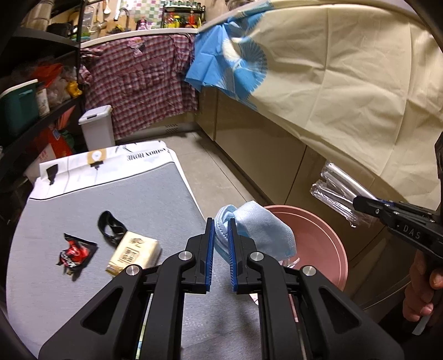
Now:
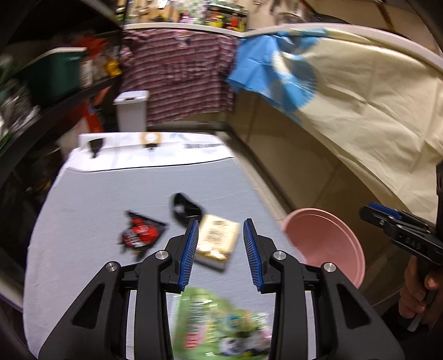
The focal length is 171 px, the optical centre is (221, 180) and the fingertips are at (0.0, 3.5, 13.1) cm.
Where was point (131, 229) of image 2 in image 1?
[65, 251]
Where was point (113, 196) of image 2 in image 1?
[62, 220]
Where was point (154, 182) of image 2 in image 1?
[94, 202]
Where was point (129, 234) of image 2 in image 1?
[64, 256]
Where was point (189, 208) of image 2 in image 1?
[114, 226]
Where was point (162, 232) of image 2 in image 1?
[95, 252]
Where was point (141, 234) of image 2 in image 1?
[72, 255]
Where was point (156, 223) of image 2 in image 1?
[87, 243]
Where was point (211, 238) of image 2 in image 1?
[125, 257]
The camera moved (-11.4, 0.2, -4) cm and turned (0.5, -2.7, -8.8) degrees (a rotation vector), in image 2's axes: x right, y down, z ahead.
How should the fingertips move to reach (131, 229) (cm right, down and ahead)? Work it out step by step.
Match in image 1: (65, 251)
Lens distortion: too large to triangulate
Depth ≈ 21.1 cm
Right of the camera ≈ -12.9 cm
Down from the camera ≈ 7.0 cm
Offset = (right, down, depth) − fingertips = (-12.9, 7.0, 21.1) − (0.0, 3.5, 13.1) = (-12.9, 3.5, 8.0) cm
Between the fingers? no
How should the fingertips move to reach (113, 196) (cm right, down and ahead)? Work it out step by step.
Match in image 1: (62, 220)
Lens distortion: too large to triangulate
Depth ≈ 27.6 cm
Right of the camera ≈ -20.5 cm
Down from the camera ≈ 3.1 cm
Offset = (right, down, depth) − fingertips = (-20.5, 3.1, 27.6) − (0.0, 3.5, 13.1) = (-20.5, -0.4, 14.5) cm
Between the fingers? no
